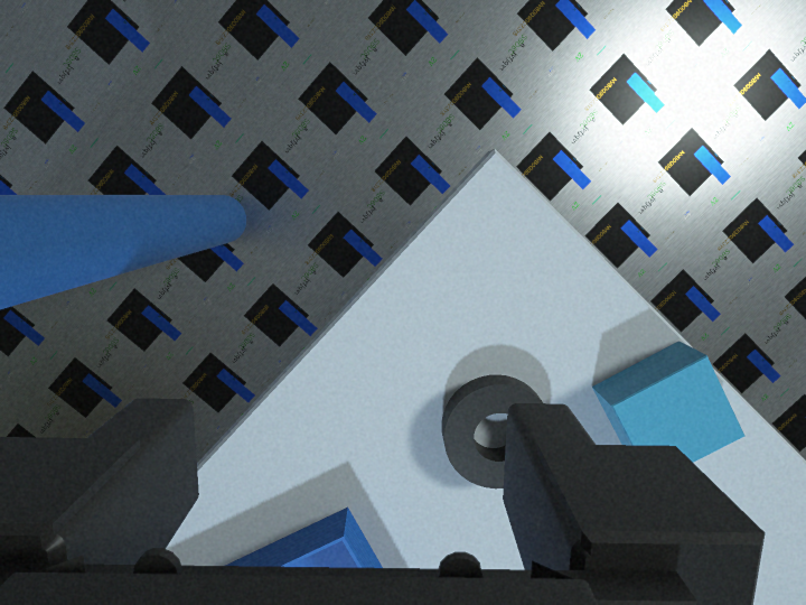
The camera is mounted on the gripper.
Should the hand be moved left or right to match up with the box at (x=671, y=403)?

Right.

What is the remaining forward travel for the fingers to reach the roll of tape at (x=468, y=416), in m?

Still 0.216 metres.

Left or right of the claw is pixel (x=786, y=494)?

Looks like right.

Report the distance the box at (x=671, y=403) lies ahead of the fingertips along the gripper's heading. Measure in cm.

Close to 20.3 centimetres.

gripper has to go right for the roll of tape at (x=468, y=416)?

Yes.

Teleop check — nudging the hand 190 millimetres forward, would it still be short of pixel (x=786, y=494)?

Yes.

